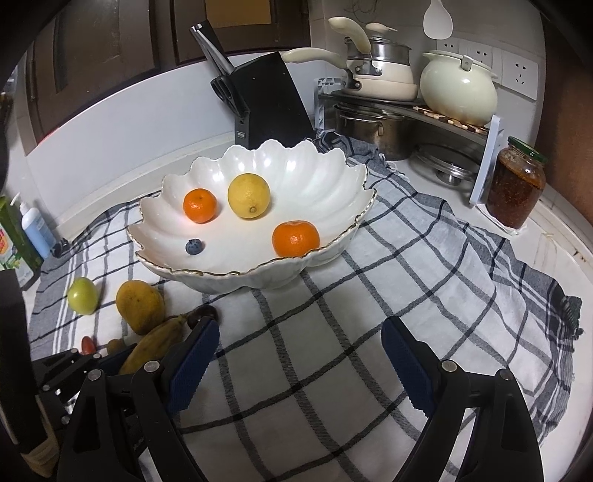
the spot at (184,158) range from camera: 17 inches
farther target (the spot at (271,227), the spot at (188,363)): The spot at (271,227)
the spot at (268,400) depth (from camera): 6 inches
